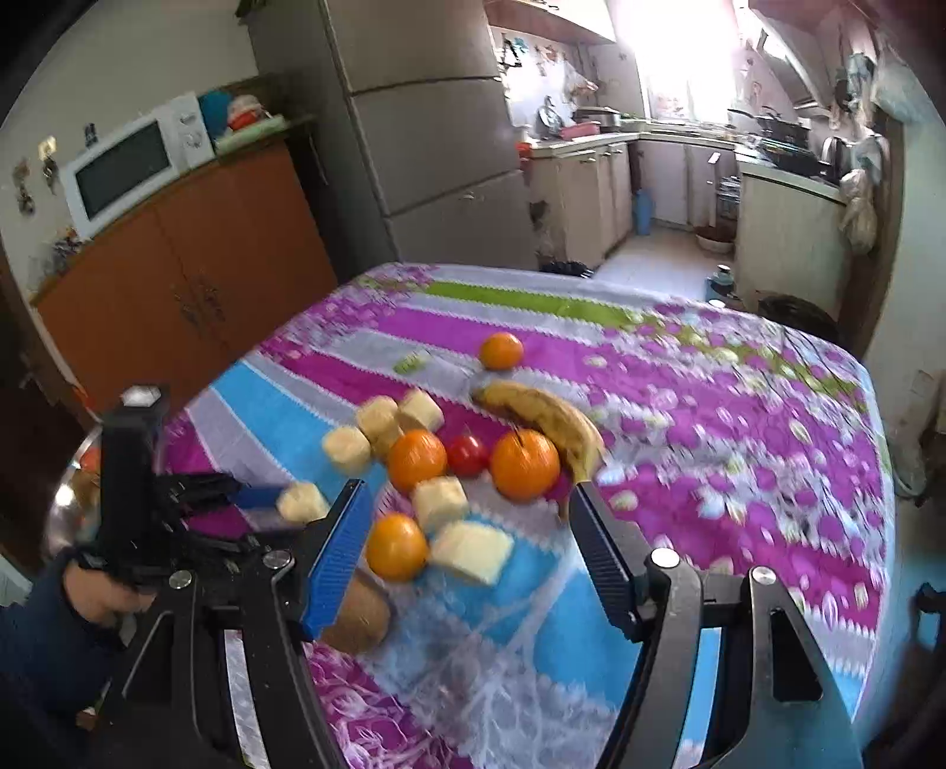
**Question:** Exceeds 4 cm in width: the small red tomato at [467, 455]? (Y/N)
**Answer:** N

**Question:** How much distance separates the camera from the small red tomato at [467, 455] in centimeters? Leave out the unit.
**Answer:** 23.5

